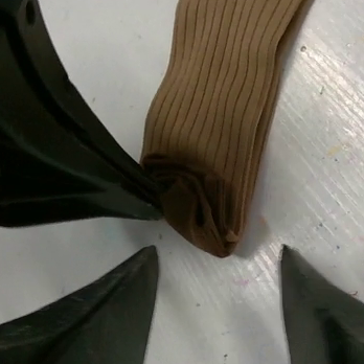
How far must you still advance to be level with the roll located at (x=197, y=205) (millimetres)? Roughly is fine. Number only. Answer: 51
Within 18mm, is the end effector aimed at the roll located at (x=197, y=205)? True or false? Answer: False
